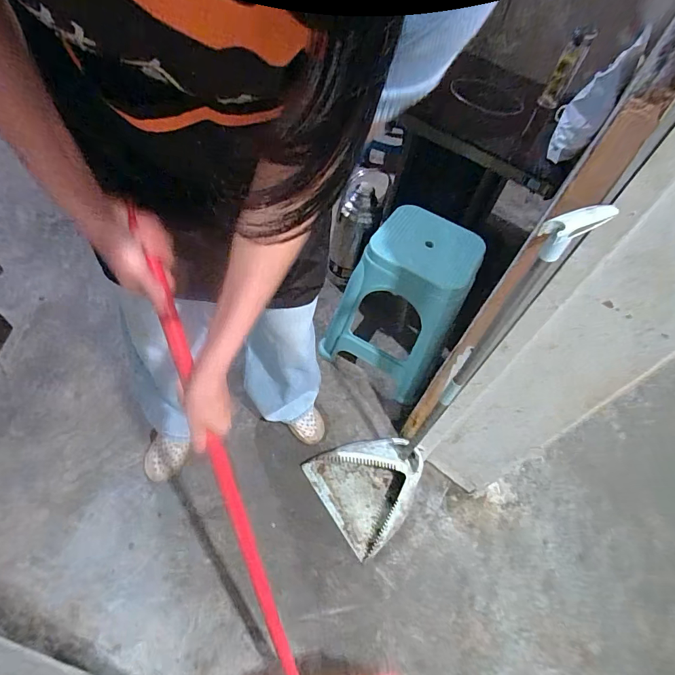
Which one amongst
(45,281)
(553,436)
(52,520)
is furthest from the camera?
(45,281)

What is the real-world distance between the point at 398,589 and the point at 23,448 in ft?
3.248

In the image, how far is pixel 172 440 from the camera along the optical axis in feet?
3.307

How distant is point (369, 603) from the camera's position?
36.68 inches

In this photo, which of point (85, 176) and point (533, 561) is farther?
point (533, 561)

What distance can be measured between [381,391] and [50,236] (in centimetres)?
124.4

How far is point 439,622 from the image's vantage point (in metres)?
0.934

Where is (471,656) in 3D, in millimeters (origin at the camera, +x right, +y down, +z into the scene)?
(298, 708, 900)

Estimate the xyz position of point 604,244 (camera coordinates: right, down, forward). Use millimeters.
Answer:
(372, -130, 566)

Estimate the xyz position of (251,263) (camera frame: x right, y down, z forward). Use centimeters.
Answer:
(-9.4, -8.1, 44.4)

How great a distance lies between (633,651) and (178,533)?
112.6 centimetres

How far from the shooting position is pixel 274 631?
648mm

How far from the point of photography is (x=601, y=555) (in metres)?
1.107

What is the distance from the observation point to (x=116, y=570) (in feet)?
2.931

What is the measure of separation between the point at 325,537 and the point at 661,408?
1241 mm

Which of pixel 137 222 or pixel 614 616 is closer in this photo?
pixel 137 222

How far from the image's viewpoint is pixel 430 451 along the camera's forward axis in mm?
1095

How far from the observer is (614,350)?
26.35 inches

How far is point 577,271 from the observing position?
1.969 feet

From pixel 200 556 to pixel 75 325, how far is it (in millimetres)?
793

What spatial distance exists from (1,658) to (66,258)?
111.6 cm

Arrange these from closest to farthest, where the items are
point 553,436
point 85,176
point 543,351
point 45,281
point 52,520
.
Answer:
point 85,176
point 543,351
point 553,436
point 52,520
point 45,281
